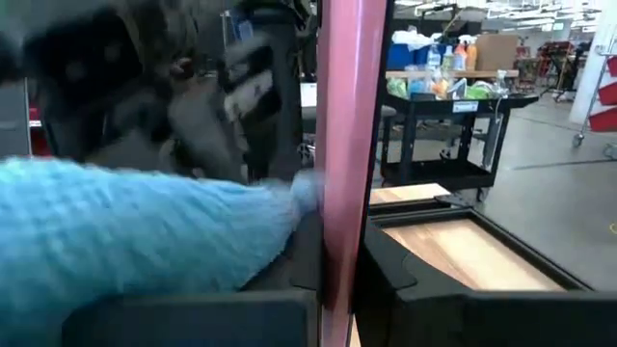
> Which one's further back, the spot at [545, 40] or the spot at [397, 155]?
The spot at [545, 40].
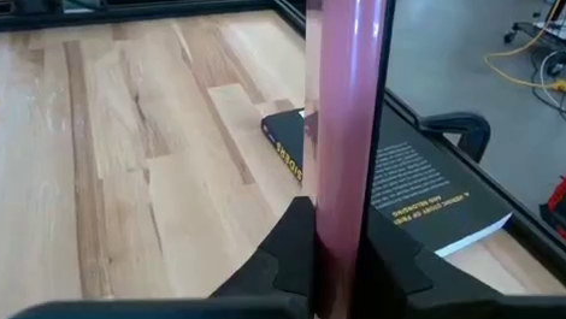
> Which one's further back, the spot at [502, 63] or the spot at [479, 252]?
The spot at [502, 63].
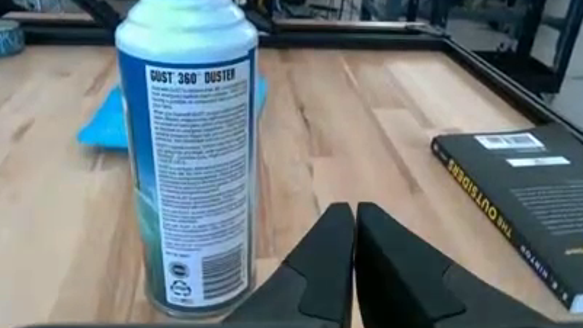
> Which one's further back, the spot at [76, 280] or the spot at [28, 52]?
The spot at [28, 52].
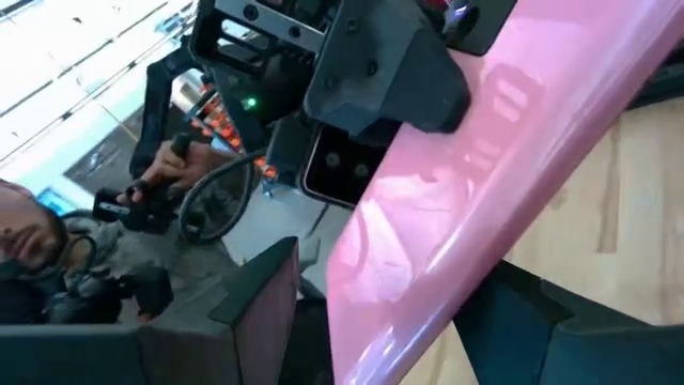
> Which one's further back, the spot at [631, 307] or the spot at [99, 66]?
The spot at [99, 66].
